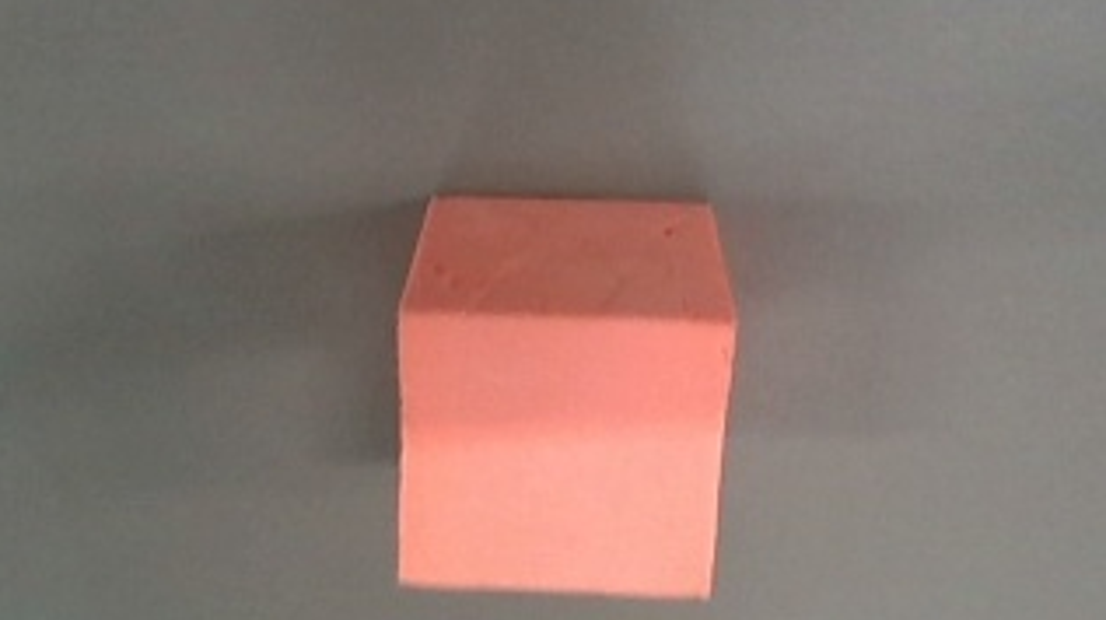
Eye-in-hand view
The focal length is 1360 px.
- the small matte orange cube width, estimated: 0.062 m
